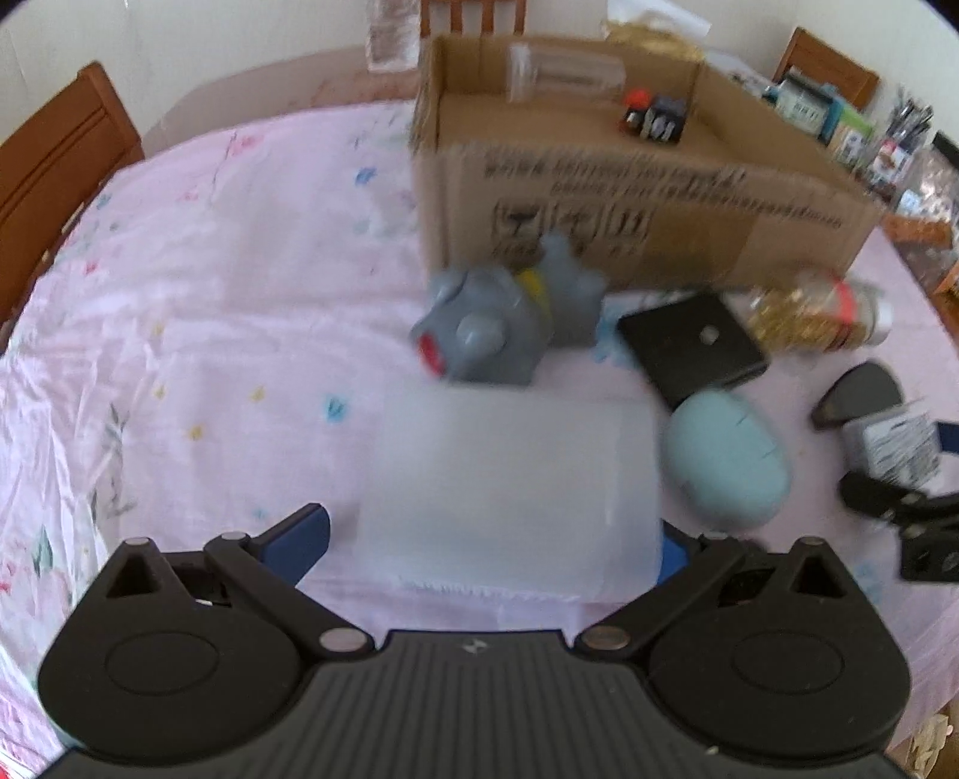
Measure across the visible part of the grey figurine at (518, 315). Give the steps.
True size ≈ 7.6 cm
Edge pixels: (419, 351), (606, 284)
Size in pixels = √((606 − 419)² + (351 − 284)²) = 199 px
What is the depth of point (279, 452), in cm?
16.4
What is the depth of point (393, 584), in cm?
14.1
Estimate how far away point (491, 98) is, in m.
0.311
